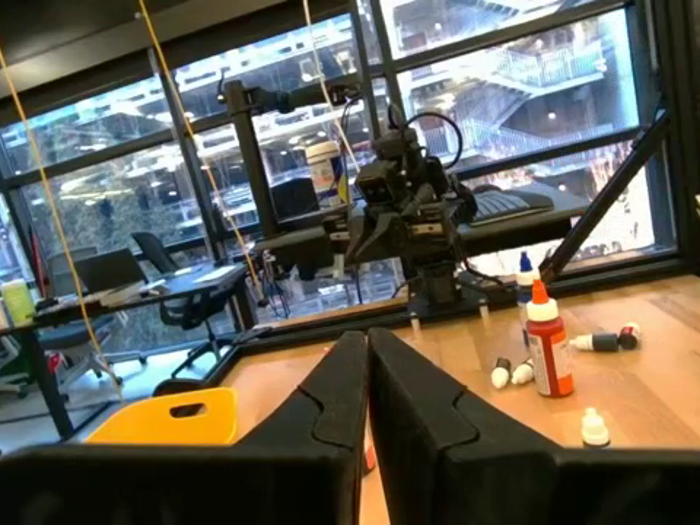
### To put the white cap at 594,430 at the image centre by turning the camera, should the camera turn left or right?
Right

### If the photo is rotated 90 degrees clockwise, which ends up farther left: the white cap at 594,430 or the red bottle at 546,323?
The white cap

